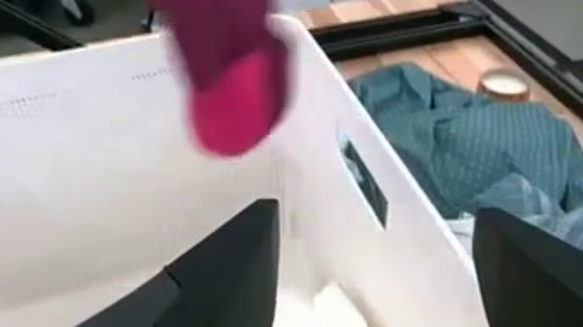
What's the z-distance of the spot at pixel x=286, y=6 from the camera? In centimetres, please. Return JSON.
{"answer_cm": 210.5}
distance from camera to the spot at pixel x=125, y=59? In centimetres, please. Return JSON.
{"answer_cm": 39.7}
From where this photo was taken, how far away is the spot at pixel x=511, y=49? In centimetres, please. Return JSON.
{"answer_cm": 75.7}
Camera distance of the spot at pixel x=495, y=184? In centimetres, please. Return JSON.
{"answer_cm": 46.4}
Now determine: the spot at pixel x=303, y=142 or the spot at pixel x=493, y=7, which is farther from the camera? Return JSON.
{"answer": "spot at pixel x=493, y=7"}
